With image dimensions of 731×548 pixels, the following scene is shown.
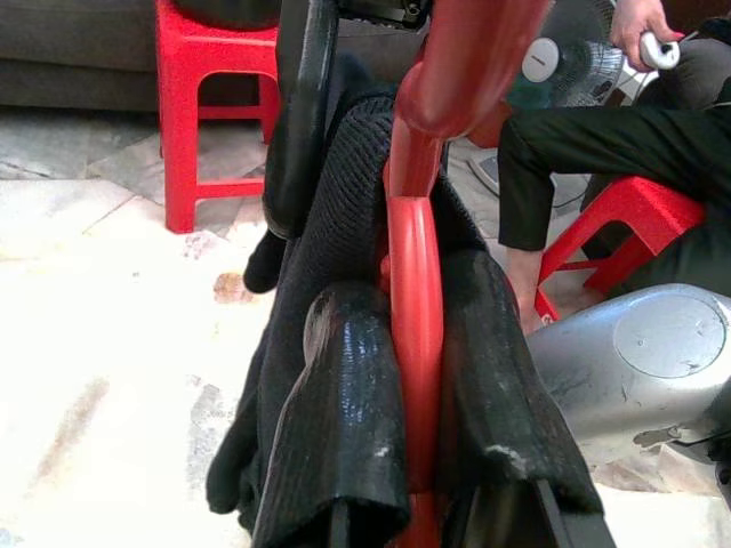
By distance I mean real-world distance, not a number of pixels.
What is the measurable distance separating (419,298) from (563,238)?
1054 mm

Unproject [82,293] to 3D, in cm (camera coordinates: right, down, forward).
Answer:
(-56.9, 4.2, 89.9)

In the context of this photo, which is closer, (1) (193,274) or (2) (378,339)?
(2) (378,339)

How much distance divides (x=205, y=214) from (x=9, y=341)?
0.472 m

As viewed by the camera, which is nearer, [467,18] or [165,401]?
[467,18]

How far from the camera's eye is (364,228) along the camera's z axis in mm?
90

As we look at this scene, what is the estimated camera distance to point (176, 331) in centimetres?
90.0

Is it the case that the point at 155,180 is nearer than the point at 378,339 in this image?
No

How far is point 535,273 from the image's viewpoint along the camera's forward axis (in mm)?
1076

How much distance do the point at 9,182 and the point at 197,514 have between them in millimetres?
849

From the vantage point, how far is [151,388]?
2.689ft

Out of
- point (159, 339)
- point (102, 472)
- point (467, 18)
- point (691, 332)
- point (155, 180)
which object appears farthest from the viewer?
point (155, 180)

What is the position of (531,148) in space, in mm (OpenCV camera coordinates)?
(330, -257, 957)

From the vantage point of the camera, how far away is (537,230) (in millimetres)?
1028

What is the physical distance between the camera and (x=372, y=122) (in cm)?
9.2

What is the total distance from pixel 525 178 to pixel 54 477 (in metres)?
0.998

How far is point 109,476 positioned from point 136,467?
1.52 inches

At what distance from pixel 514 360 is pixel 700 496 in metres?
1.333

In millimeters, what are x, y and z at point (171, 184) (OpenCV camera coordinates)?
(-437, -192, 1000)

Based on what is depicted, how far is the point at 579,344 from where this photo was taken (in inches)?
9.84

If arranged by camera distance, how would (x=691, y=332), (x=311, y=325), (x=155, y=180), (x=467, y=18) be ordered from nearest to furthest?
(x=467, y=18) < (x=311, y=325) < (x=691, y=332) < (x=155, y=180)

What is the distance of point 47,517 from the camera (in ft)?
2.138

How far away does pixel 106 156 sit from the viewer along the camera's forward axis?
45.67 inches
